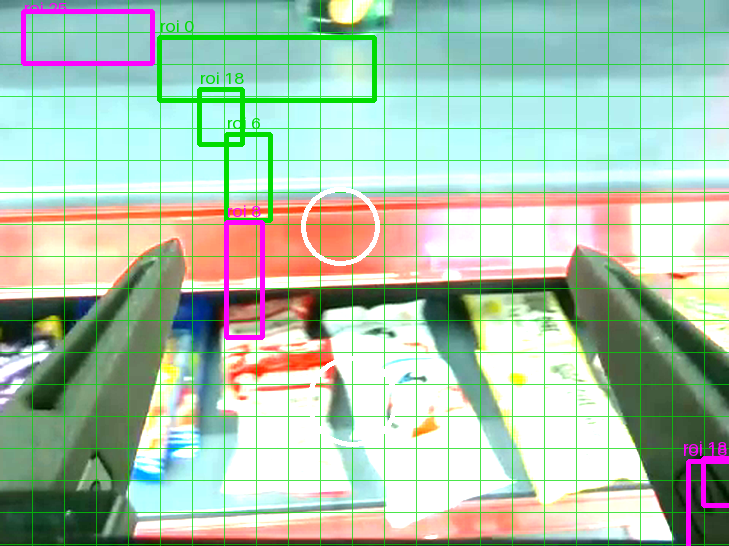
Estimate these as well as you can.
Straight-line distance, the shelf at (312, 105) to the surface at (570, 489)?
Roughly 44.7 cm.

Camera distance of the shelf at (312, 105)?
Roughly 28.3 cm.

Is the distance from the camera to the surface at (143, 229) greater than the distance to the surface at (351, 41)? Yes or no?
No.

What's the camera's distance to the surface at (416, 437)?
Roughly 50.8 cm.

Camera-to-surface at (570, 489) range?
Roughly 50.3 cm.

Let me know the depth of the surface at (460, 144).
Roughly 25.3 cm.

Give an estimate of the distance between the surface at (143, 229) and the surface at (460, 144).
Roughly 15.6 cm.

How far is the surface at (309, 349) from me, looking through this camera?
Roughly 57.6 cm.

